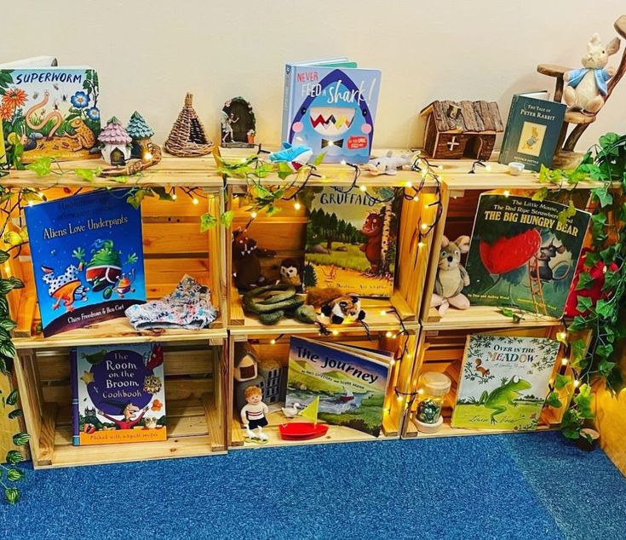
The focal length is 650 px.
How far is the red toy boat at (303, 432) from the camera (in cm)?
214.6
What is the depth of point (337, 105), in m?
1.818
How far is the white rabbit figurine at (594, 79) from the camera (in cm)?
188.1
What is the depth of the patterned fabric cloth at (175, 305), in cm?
192.0
